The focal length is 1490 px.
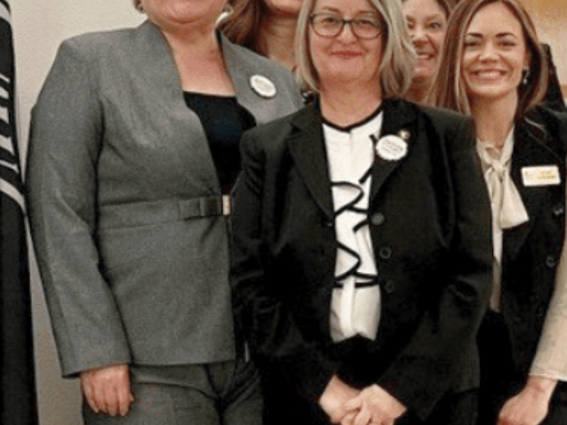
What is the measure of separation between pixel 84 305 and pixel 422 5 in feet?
3.29

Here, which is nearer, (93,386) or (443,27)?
(93,386)

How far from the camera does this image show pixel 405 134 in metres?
2.47

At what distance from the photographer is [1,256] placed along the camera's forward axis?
102 inches

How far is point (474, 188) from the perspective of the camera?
2.48 metres

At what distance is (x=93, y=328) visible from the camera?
252 centimetres

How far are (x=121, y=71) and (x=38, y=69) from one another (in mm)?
461

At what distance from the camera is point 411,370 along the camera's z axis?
7.75ft

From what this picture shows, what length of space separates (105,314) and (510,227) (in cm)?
76

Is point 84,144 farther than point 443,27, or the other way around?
point 443,27

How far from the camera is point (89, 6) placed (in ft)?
10.3

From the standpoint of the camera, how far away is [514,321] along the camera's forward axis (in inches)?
107

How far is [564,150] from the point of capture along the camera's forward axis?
110 inches

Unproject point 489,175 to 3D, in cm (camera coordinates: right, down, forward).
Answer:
(38, -7, 274)

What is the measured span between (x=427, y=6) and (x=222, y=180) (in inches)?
26.8

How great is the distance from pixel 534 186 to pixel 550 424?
0.45 m

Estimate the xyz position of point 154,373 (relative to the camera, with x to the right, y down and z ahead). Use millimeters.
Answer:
(-223, 279, 2574)

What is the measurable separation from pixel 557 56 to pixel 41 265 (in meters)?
2.60

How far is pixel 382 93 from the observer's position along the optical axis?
2.54 meters

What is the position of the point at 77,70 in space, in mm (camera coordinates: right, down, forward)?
(-362, -248, 2614)
